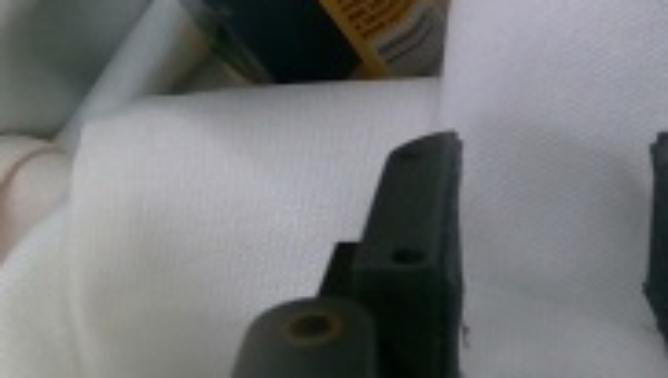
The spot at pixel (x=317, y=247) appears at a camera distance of 0.127 meters.
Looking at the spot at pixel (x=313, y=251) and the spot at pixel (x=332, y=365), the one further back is the spot at pixel (x=313, y=251).
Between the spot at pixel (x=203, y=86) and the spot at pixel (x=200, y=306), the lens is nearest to the spot at pixel (x=200, y=306).
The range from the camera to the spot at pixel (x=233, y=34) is 0.153 meters.
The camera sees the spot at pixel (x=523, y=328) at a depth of 0.099 meters.
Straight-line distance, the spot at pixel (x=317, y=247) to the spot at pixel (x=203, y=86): 0.077 meters.
